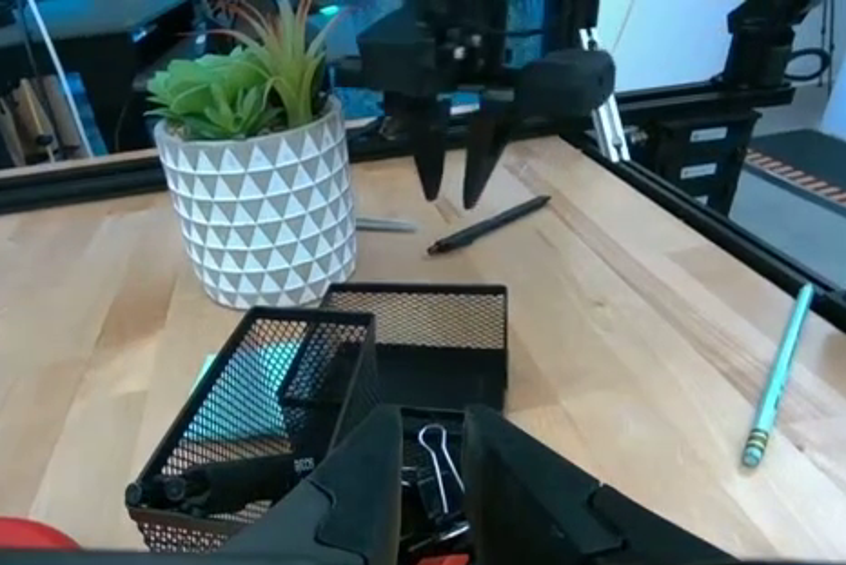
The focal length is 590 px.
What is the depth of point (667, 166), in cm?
69.3
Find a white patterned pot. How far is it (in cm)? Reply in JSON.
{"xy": [260, 189], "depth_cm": 37.3}
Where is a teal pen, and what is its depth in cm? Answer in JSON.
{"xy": [781, 369], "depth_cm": 31.8}
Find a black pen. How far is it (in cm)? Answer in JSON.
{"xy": [454, 242], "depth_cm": 47.7}
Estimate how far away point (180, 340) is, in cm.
40.4
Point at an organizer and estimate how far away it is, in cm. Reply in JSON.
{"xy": [285, 391], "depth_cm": 26.4}
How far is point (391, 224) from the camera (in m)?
0.52
